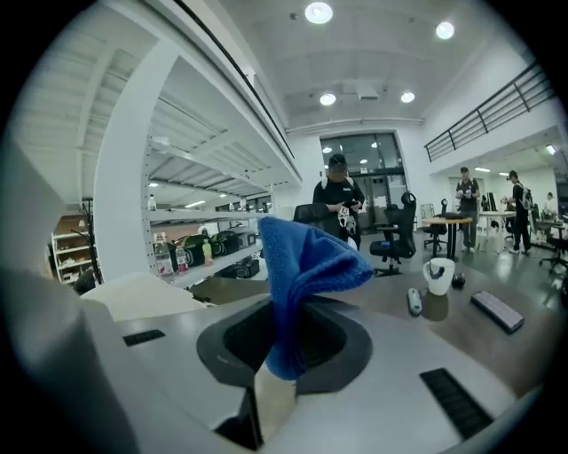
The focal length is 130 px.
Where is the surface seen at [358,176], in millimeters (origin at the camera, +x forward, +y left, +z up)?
(5085, -3062, 2245)

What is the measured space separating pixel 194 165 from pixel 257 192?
1.48 m

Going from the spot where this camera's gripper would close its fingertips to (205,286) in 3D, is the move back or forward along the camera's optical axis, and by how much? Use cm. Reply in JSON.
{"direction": "forward", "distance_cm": 43.6}

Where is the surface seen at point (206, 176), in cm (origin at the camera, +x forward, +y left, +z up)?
(121.7, 83.8, 53.8)

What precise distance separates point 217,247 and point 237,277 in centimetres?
61.3

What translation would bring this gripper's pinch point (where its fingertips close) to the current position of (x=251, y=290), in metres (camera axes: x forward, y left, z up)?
(0.420, 0.143, -0.209)

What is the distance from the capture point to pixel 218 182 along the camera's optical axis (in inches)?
57.21

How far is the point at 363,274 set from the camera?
8.0cm

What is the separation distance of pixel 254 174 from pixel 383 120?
588.6 cm

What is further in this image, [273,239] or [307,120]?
[307,120]

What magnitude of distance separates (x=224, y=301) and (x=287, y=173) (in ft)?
12.50

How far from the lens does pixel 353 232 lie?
1246 millimetres

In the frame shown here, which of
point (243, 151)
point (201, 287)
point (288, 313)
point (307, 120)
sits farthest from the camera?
point (307, 120)

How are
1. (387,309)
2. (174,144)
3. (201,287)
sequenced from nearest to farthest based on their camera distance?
(387,309) → (201,287) → (174,144)

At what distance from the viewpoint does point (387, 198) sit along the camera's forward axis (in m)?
4.81

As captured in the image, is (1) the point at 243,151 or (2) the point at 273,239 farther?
(1) the point at 243,151

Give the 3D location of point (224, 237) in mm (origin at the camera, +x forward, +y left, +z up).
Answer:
(1313, 654, -90)

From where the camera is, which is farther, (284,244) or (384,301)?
(384,301)

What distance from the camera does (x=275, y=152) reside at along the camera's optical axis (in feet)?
8.05

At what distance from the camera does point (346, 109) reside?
4098 millimetres

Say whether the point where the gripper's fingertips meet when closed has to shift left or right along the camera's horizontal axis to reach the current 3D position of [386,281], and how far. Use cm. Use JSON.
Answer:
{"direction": "right", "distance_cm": 37.1}

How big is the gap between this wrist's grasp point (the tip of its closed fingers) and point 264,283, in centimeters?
52.5

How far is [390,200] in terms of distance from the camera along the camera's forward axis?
4.76m

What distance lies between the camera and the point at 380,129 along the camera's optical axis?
430.8cm

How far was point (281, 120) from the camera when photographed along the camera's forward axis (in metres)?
4.38

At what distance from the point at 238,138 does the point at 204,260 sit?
1864 mm

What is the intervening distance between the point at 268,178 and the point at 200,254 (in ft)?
13.89
